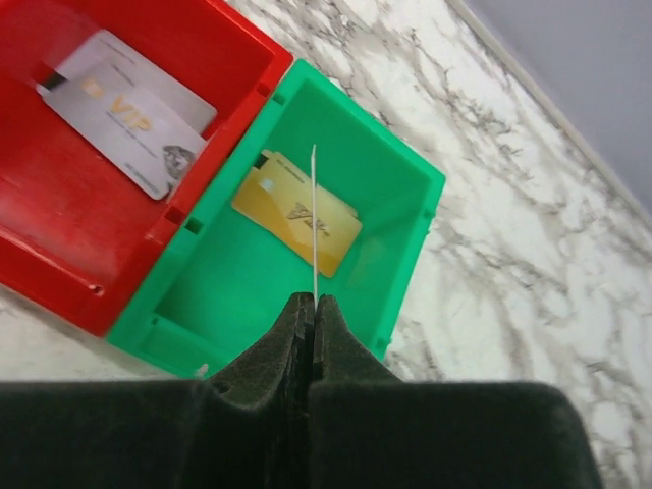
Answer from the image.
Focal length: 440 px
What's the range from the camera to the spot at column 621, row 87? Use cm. 47.7 cm
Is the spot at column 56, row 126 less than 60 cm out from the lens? Yep
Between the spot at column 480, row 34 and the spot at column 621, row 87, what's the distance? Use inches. 6.5 in
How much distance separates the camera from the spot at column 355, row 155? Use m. 0.288 m
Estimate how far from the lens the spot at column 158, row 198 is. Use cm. 26.9 cm
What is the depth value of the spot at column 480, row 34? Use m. 0.491 m
